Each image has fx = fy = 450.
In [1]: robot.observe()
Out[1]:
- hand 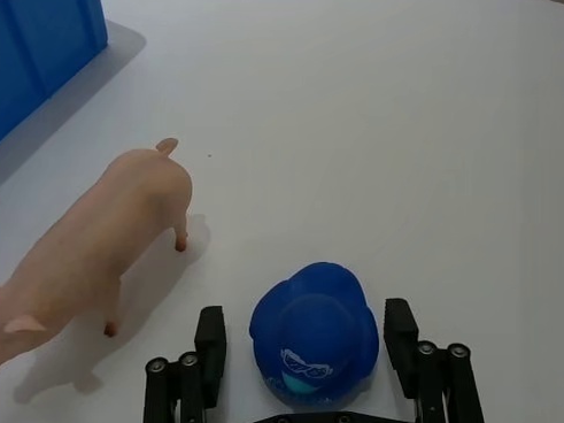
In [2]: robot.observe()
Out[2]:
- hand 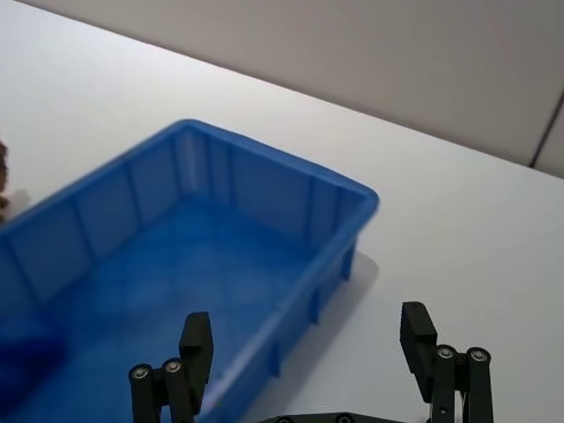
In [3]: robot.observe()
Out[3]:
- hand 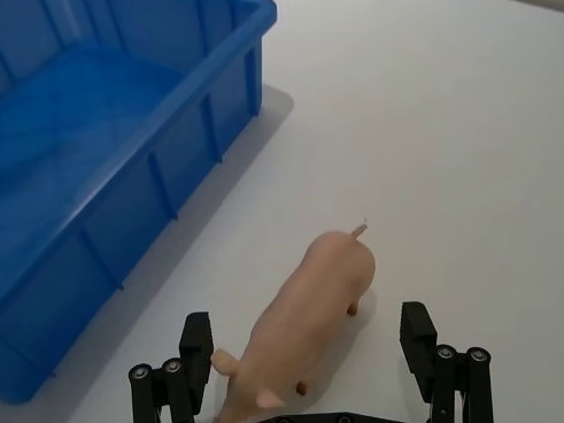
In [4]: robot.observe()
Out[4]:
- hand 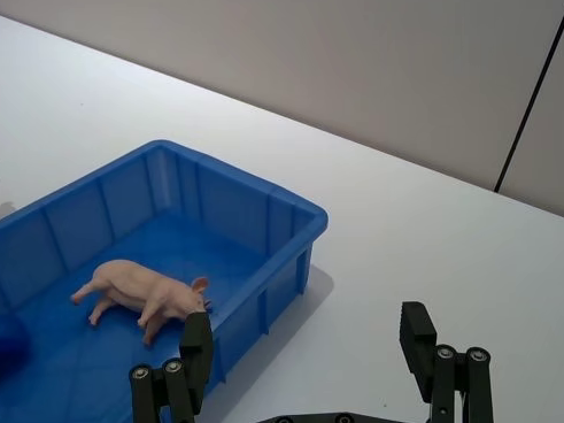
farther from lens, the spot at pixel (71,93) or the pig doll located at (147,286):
The spot at pixel (71,93).
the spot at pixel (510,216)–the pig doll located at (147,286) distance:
13.7 inches.
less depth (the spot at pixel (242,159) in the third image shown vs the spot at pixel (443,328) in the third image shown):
The spot at pixel (443,328) in the third image shown.
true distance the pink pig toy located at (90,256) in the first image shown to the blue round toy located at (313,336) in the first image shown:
3.0 inches.
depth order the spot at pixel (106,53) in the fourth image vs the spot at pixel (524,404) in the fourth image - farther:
The spot at pixel (106,53) in the fourth image.
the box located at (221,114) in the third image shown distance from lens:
9.9 inches.
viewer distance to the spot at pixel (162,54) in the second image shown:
24.8 inches.
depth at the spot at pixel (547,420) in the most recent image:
11.2 inches.
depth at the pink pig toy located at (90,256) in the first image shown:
5.6 inches.
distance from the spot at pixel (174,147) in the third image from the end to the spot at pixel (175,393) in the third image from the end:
9.8 inches.
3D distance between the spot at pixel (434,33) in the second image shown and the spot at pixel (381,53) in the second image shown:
2.4 inches.
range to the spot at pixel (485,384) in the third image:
5.4 inches.
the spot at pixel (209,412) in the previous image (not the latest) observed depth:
7.6 inches.
